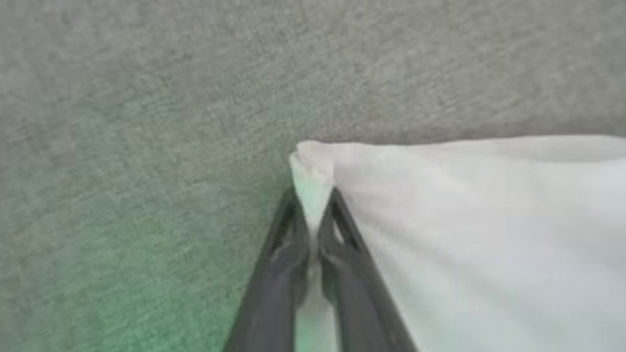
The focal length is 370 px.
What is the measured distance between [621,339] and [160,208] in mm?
126

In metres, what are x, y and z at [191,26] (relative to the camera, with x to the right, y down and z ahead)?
(-0.033, -0.041, 0.096)

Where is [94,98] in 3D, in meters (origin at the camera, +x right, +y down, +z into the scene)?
(-0.060, -0.021, 0.098)

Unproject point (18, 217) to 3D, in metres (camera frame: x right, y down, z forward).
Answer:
(-0.082, 0.012, 0.102)

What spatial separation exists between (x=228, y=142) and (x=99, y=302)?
57 millimetres

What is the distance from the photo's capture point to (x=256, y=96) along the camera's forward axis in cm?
9.7

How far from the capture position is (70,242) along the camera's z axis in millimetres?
102

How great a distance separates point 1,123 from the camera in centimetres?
9.9

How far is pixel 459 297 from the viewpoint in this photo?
0.311 feet

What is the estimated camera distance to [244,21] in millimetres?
95

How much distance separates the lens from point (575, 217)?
0.308 feet

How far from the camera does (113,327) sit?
0.341 ft

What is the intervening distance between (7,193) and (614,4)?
17.7 centimetres

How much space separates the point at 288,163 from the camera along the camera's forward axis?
9.8 centimetres

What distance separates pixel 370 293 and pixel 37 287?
0.095 m

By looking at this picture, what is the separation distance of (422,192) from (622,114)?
6.1 cm

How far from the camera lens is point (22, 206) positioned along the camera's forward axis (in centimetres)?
10.1

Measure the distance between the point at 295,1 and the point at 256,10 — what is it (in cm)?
1.1
